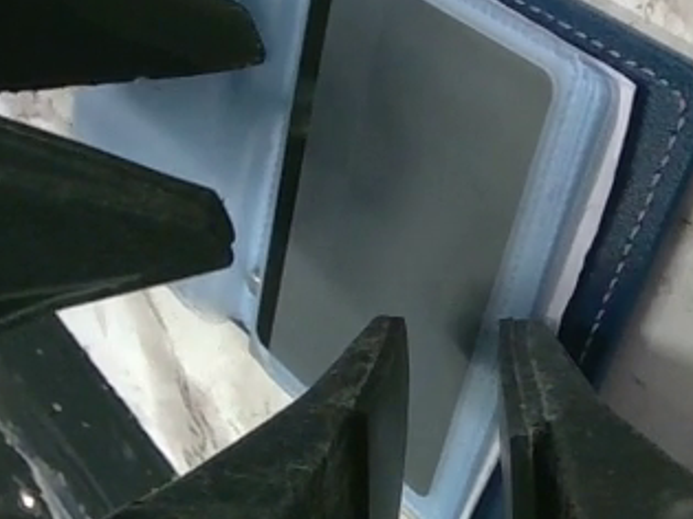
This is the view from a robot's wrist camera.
How far from the camera would you say the spot at [60, 126] is, in inches? Number only.
10.7
How far is the spot at [496, 271] from me, looking through this camera, in inches? Number only.
5.9
Camera distance of the spot at [603, 447], in inches? Number only.
3.5
Please tell me whether the spot at [45, 341] or the spot at [67, 269] is farther from the camera.
spot at [45, 341]
Camera distance of the spot at [139, 509], in inches? Number only.
3.2
